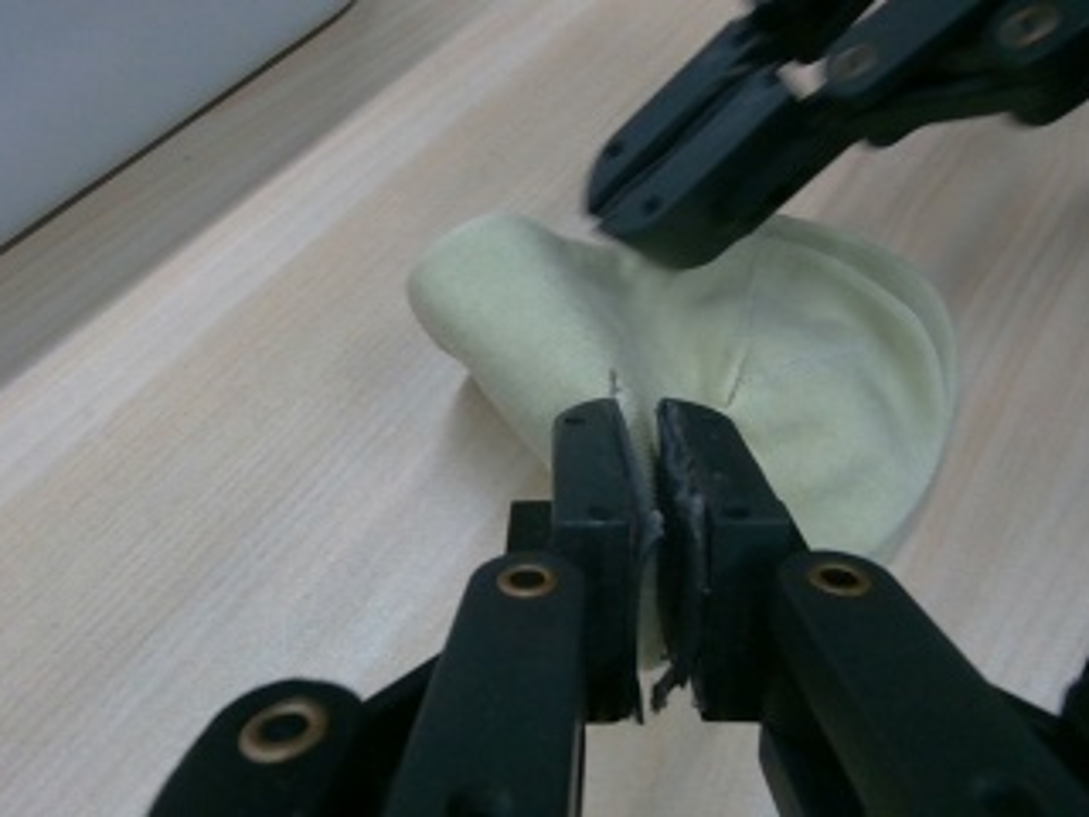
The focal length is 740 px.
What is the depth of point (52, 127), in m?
0.16
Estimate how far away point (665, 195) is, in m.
0.12
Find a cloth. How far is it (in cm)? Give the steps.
Position in the image: (798, 335)
Opposite edges: (423, 260), (948, 428)
Size in the image = √((948 − 423)² + (428 − 260)²) = 551 px
Real size ≈ 9.6 cm
Depth = focal length × real size ÷ size in the image = 740 × 9.6 ÷ 551 = 12.9 cm
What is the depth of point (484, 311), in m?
0.11
